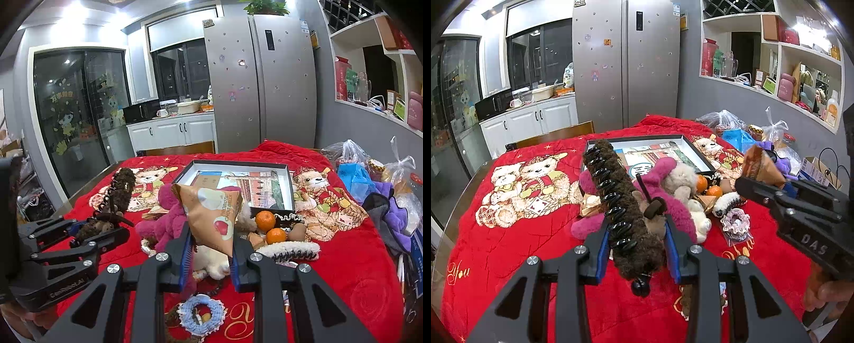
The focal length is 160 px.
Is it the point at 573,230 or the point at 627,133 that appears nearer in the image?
the point at 573,230

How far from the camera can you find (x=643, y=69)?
3.613 ft

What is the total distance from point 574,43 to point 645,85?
2.238 feet

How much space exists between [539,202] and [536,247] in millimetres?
115

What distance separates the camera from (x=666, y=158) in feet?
0.929

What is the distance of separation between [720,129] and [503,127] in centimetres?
203.4

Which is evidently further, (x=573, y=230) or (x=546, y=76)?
(x=546, y=76)

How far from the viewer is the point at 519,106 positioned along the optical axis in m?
1.323

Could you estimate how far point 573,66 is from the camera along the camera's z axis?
0.948 m

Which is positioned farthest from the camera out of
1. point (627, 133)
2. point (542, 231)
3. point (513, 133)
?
point (513, 133)

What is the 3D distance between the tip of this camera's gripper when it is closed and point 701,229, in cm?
14.0

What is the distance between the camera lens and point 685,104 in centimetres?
130.7

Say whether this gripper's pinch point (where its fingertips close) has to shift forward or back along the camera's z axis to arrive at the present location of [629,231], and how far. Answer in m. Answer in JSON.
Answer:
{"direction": "back", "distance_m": 0.037}

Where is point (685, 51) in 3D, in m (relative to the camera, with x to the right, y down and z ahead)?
(0.398, -1.085, 1.050)

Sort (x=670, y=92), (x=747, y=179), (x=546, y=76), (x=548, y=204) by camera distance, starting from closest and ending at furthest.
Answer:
1. (x=747, y=179)
2. (x=548, y=204)
3. (x=670, y=92)
4. (x=546, y=76)

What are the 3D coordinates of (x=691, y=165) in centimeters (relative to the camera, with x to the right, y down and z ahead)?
(14.0, -2.8, 41.5)

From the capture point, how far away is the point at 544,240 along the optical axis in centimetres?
24.1

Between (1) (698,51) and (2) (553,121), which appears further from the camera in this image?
(2) (553,121)

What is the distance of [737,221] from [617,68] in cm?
126.4

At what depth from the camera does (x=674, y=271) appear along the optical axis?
0.071m

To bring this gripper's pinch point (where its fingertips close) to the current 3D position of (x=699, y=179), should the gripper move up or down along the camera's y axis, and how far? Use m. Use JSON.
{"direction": "up", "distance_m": 0.029}

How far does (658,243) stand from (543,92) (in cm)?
187.6

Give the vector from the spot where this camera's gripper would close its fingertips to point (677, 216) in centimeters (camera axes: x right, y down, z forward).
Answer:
(4.5, 1.1, 4.8)

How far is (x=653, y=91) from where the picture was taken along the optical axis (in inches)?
48.56

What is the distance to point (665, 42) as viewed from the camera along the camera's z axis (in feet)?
3.220

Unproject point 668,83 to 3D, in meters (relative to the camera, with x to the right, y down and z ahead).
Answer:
(0.251, -0.802, 1.213)

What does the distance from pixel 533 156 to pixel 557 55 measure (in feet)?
6.069
